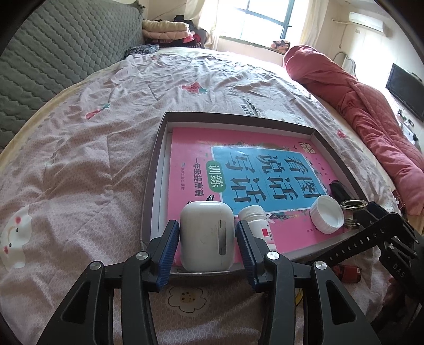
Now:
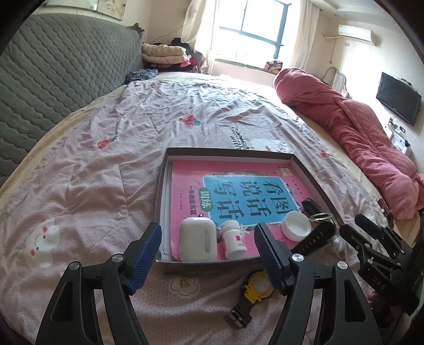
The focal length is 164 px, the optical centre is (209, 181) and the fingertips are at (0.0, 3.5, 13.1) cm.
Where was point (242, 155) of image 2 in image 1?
[258, 124]
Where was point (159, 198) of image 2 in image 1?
[152, 174]
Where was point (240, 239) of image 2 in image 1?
[268, 234]
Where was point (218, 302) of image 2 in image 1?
[235, 321]
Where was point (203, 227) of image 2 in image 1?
[216, 215]
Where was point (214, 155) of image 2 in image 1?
[225, 123]
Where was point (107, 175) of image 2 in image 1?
[91, 147]
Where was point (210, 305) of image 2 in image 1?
[224, 327]
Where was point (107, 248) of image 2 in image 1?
[81, 245]
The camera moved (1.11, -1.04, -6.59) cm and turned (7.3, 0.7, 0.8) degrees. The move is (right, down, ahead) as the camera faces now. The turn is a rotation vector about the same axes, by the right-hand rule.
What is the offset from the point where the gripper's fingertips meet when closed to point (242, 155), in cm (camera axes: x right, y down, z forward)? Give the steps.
Match in image 1: (258, 124)
Lens distortion: too large to triangulate
Depth by eye ≈ 35.0 cm
Right of the camera ≈ 7.3 cm
Down from the camera ≈ -5.7 cm
From the fingertips = (right, down, depth) - fingertips = (7.3, -5.7, 35.0) - (0.0, 3.5, 13.1) = (7.3, -9.2, 21.9) cm
Between the fingers? no
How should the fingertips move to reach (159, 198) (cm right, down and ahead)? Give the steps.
Match in image 1: (152, 174)
Lens distortion: small
Corrected for the turn = (152, 174) rotated by (-7.3, -0.7, -0.8) degrees = (150, 196)
Parallax in x = 150 - 159 = -9 px, too small to triangulate
Depth by eye ≈ 22.5 cm
Right of the camera ≈ -7.1 cm
Down from the camera ≈ 2.4 cm
From the fingertips = (right, down, depth) - fingertips = (-7.1, 2.4, 22.5) - (0.0, 3.5, 13.1) = (-7.1, -1.1, 9.4) cm
Between the fingers? no
